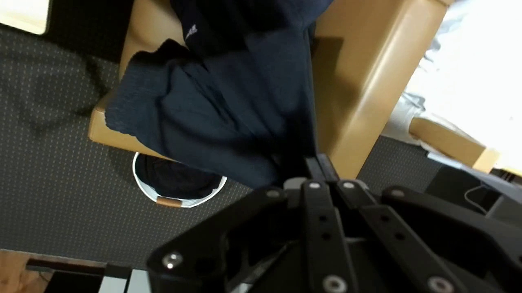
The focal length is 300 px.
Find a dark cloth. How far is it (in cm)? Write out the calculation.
Location: (178, 181)
Opposite edges: (135, 171), (213, 189)
Span in pixels = sqrt((213 - 135)**2 + (189 - 171)**2) = 80 px
Physical span ~ 35.6 cm
Depth = focal length * physical span / span in pixels = 300 * 35.6 / 80 = 133.5 cm
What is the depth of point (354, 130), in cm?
80.8
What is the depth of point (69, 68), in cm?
134.9
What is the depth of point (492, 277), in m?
0.091
